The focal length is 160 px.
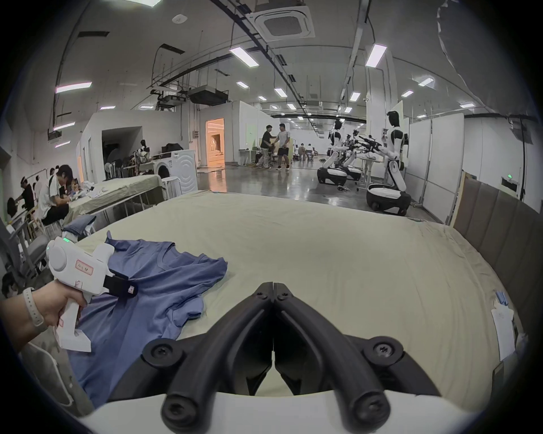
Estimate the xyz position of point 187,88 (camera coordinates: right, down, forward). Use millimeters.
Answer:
(-3737, -5731, 5012)

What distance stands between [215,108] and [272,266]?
8.317m

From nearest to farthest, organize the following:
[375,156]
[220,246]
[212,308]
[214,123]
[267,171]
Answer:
[212,308], [220,246], [375,156], [267,171], [214,123]

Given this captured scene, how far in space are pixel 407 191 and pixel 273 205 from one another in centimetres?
381.3

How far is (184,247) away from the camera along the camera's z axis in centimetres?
48.3

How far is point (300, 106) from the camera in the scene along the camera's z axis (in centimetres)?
692.1

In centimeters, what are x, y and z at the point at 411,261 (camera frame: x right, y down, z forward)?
(47.0, 15.0, 39.5)

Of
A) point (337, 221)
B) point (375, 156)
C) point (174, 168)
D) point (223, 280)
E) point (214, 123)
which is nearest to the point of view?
point (223, 280)

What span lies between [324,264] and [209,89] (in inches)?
283.79

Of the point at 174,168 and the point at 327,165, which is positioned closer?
the point at 174,168

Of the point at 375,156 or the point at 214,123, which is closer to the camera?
the point at 375,156

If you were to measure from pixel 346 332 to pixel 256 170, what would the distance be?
600.5cm

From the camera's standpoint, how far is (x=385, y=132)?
13.280ft

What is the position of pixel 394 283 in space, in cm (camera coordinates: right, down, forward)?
(33.2, 17.8, 32.8)

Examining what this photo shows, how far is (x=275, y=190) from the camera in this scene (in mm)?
3228

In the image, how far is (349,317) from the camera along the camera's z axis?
0.262 m

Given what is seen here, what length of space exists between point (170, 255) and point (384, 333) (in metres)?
0.588

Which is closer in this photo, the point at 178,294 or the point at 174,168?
the point at 178,294

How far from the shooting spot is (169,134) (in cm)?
572.8

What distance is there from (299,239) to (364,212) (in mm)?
522

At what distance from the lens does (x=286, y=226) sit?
2.119 ft

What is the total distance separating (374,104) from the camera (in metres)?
3.927

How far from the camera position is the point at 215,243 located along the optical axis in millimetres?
516
